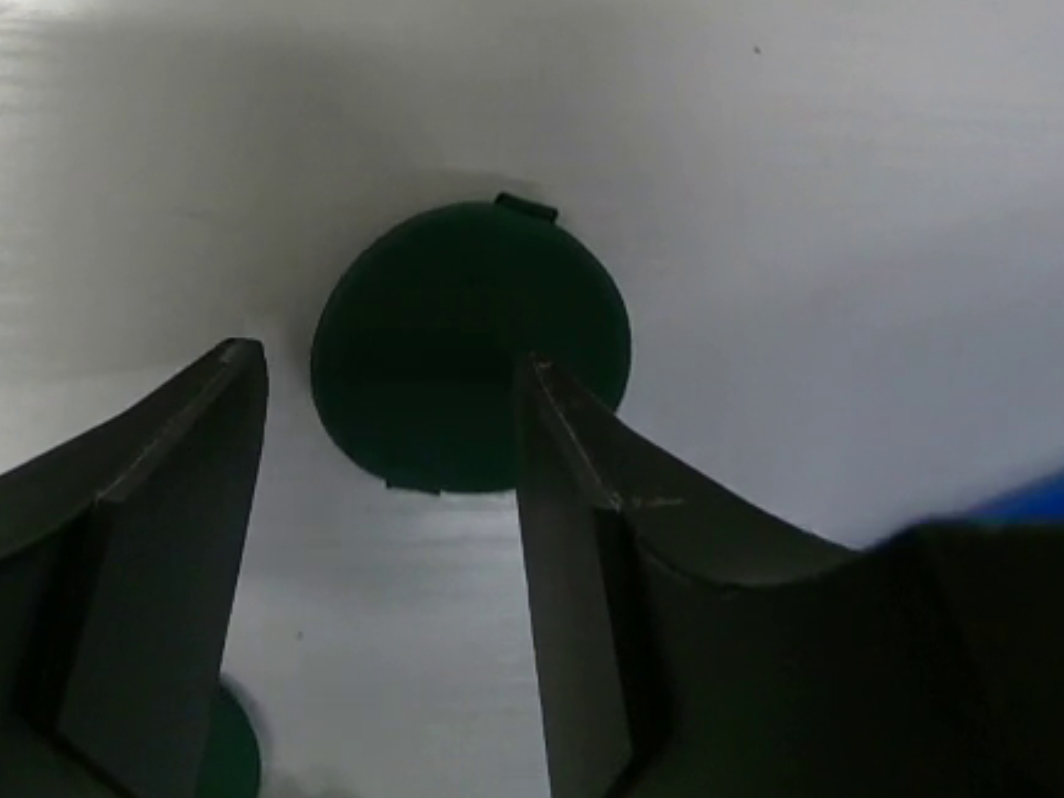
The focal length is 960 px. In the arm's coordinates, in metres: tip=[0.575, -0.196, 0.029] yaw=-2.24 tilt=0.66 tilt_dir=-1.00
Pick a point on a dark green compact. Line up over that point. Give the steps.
Dark green compact: pixel (465, 287)
Spot straight below the gripper: (378, 359)
Gap right in the picture ~ 0.014 m
Gap up in the picture ~ 0.011 m
Picture right, in the arm's axes = (cos(yaw), sin(yaw)) = (cos(-2.24), sin(-2.24)) = (-0.620, -0.784)
Picture up, in the arm's axes = (-sin(yaw), cos(yaw)) = (0.784, -0.620)
Move = gap right * picture right + gap up * picture up = 0.014 * (-0.620, -0.784) + 0.011 * (0.784, -0.620) = (0.000, -0.018) m
New position = tip + move = (0.575, -0.196) + (0.000, -0.018) = (0.575, -0.214) m
Distance to move = sqrt(0.000**2 + (-0.018)**2) = 0.018 m
Lined up before moving (within 0.02 m)? 0.018 < 0.02, so yes
